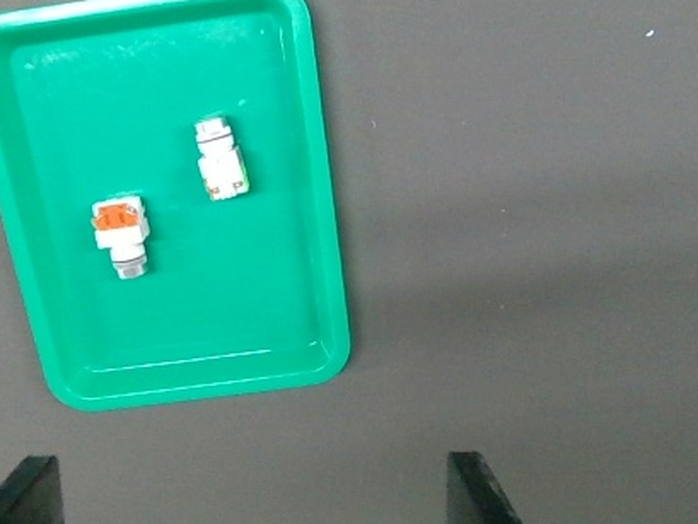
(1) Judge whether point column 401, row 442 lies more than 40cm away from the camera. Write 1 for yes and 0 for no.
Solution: 1
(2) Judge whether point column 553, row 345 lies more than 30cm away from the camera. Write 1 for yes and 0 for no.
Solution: 1
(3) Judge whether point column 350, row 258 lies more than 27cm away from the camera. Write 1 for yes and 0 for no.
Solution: 1
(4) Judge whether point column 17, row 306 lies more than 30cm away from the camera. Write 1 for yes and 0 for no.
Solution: 1
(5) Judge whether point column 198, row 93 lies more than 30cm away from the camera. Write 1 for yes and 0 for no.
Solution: 1
